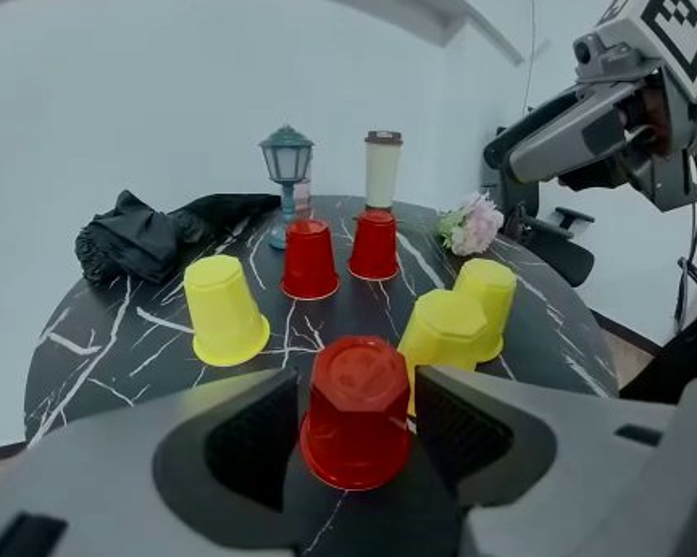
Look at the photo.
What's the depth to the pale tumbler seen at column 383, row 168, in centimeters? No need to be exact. Roughly 52 cm
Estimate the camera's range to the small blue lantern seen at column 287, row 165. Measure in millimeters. Roughly 325 mm
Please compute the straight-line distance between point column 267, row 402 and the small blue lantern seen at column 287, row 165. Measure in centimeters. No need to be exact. Roughly 32 cm
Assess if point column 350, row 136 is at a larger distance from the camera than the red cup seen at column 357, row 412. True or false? True
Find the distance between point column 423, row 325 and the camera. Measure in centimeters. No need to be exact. Roughly 15 cm
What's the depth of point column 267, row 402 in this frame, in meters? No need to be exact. Roughly 0.09 m
